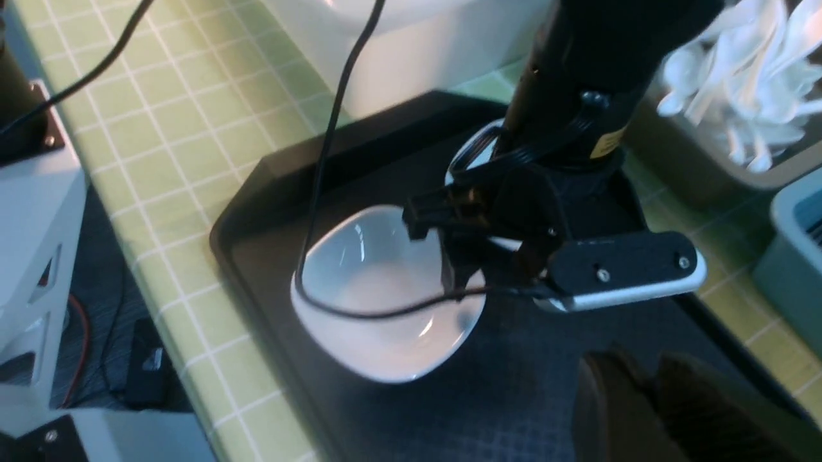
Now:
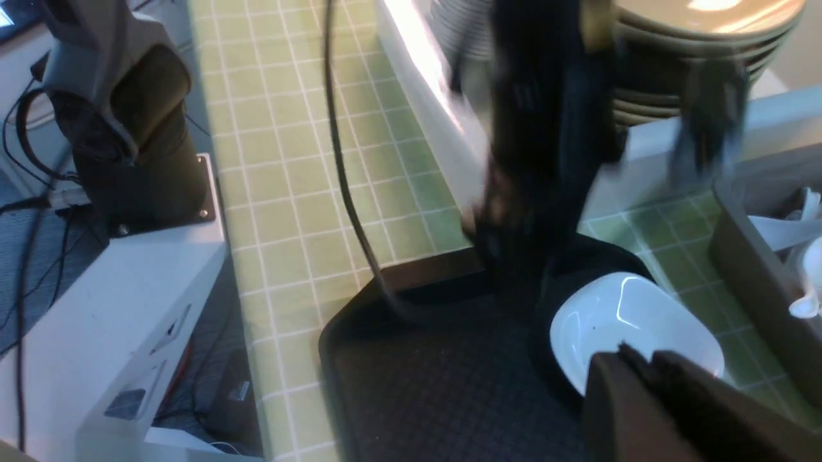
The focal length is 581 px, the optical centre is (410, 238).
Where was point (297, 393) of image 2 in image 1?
[197, 298]
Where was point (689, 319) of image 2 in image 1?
hidden
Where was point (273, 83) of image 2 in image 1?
out of view
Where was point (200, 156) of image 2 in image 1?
[33, 84]
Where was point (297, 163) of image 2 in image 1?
[146, 72]
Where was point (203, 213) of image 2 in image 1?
[49, 141]
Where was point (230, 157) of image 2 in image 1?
[67, 79]
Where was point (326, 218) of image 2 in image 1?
[191, 123]
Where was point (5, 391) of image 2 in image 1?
out of view
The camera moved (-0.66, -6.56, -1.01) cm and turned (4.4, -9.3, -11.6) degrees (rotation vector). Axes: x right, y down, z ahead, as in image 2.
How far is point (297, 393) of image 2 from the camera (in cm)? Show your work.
In image 1: (197, 298)
Lens distortion: small
Without the rotation = (197, 298) rotated by (-4.4, 9.3, 11.6) degrees = (285, 306)
Parallax in y = 306 - 393 = -87 px
Pixels from centre = 306 - 238 = 68 px
Depth = (focal length * move down - pixels from centre * move ahead) / parallax = (581 * (-6.56) - 68 * (-1.01)) / (-87) = (-3811.36 - (-68.68)) / (-87) = -3742.68 / (-87) = 43.0 cm
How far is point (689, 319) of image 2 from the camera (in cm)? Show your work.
In image 1: hidden, so can't triangulate
Estimated depth: about 46.5 cm
